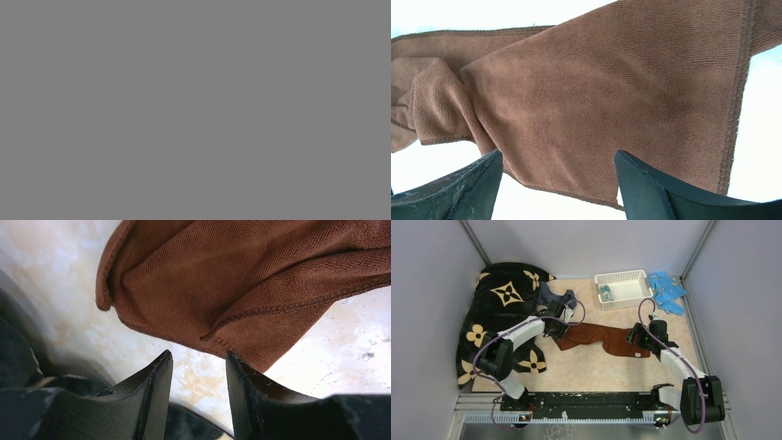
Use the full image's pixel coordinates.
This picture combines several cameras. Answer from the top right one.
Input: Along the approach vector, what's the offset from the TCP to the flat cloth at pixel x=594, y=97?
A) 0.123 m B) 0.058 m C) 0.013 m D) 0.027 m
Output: B
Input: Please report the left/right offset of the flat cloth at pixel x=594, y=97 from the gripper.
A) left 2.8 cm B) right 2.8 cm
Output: B
